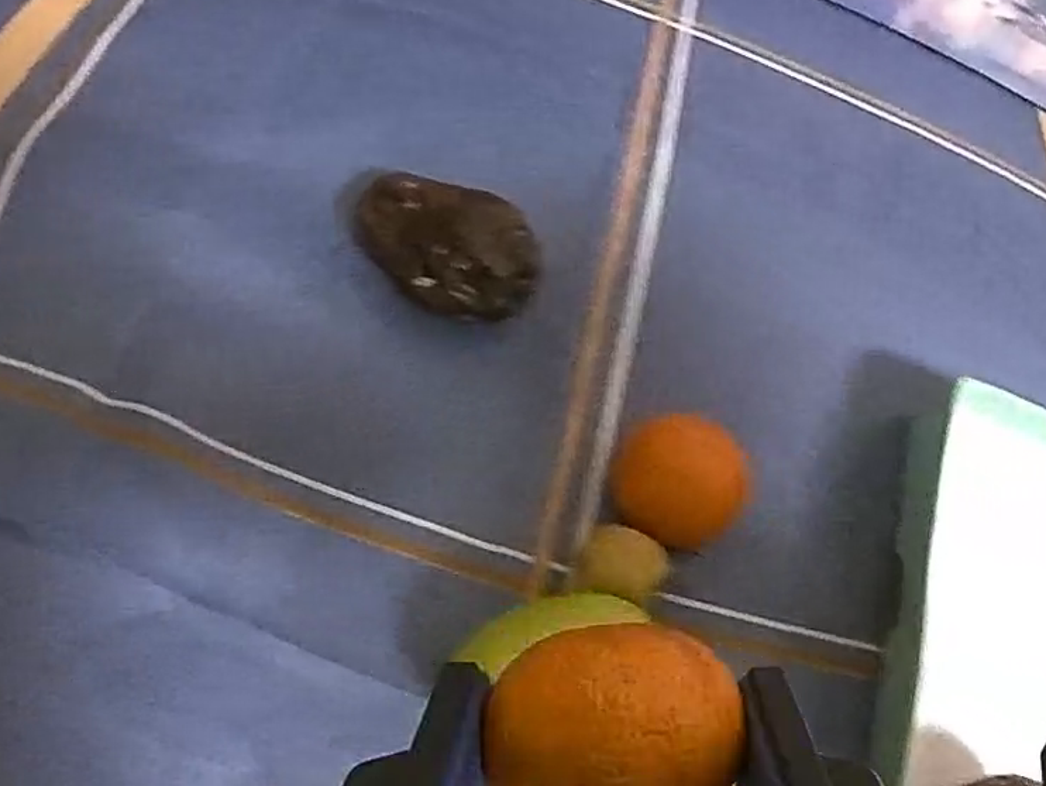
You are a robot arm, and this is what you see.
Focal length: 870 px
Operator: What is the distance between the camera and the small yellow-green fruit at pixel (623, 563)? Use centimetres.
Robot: 20.6 centimeters.
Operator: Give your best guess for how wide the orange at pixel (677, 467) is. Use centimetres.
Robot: 3.5 centimeters.
